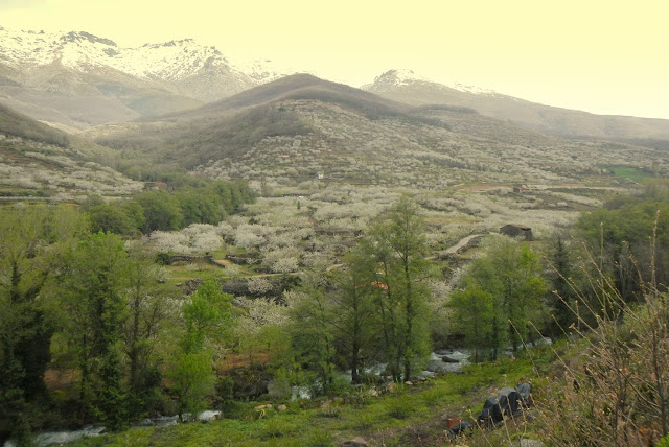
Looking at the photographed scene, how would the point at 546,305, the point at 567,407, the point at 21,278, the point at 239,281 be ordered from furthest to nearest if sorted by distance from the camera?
the point at 239,281
the point at 546,305
the point at 21,278
the point at 567,407

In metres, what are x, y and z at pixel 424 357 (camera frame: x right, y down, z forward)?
(5.34, 7.93, 23.66)

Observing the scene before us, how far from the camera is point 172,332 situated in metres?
22.8

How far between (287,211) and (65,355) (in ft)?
172

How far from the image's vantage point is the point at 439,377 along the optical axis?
2370 centimetres

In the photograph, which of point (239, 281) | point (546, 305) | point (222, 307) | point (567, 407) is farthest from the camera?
point (239, 281)

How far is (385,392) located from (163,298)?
45.4 ft

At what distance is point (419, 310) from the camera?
23.5m

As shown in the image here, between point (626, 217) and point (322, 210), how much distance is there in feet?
154

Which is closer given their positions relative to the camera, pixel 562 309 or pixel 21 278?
pixel 21 278

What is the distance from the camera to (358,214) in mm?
72125

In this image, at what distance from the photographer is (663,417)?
14.3 feet

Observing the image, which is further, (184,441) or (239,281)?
(239,281)

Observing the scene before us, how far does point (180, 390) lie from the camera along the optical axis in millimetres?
21859

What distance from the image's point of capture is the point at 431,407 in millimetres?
17828

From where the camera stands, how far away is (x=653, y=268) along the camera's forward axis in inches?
167

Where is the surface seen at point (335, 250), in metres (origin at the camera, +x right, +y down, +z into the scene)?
(0.07, 3.56, 53.53)

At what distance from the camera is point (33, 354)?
21406 mm

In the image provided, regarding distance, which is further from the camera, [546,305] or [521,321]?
[546,305]

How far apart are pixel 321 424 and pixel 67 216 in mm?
40259

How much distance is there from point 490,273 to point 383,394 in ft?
40.8

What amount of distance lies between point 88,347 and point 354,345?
14.8 metres

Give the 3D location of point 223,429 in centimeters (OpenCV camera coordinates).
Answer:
(-497, 921, 1788)
